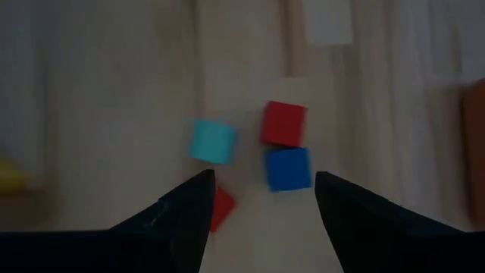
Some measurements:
Prompt: Horizontally in the image, which side of the small red block located at <220, 206> is the gripper on?
Response: Right

Prompt: To reach the small red block located at <220, 206> in this image, which way should the light blue cube located at <212, 142> go vertically?
Response: Down

Prompt: which side of the image does the light blue cube located at <212, 142> need to move toward to line up with the gripper?
Response: Right

Prompt: Going by the picture alone, is the small red block located at <220, 206> up or down from the red cube located at <284, 123>? One word.
Response: Down

